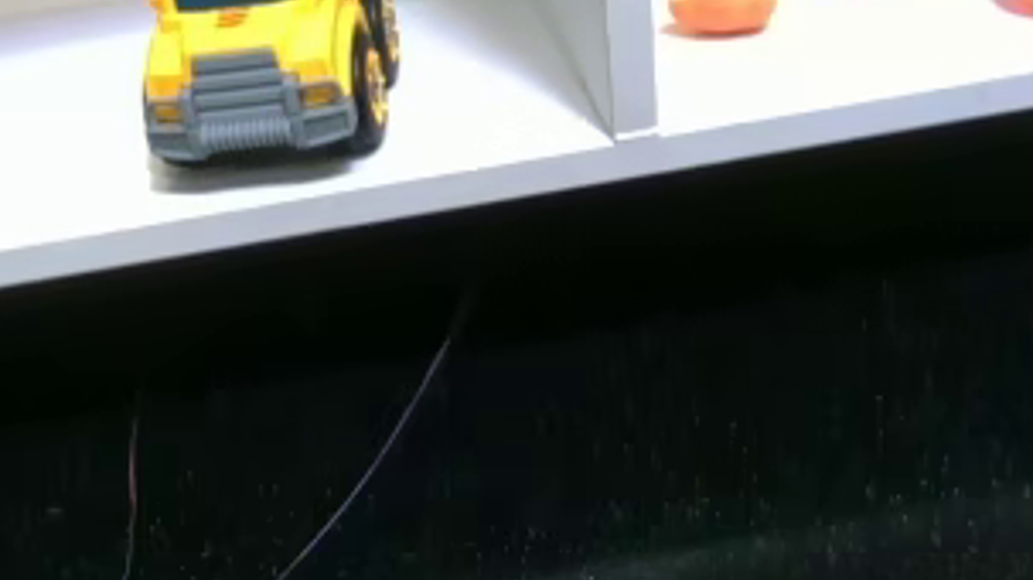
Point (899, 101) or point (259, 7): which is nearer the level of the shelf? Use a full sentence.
The one that's lower is point (899, 101).
